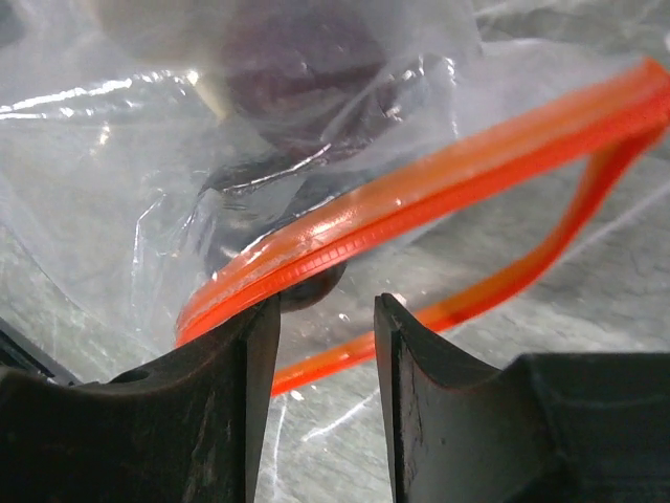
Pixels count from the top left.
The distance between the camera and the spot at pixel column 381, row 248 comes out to 18.5cm.
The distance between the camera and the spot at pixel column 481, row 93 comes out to 14.8cm.
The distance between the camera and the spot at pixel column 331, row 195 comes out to 18.4cm.
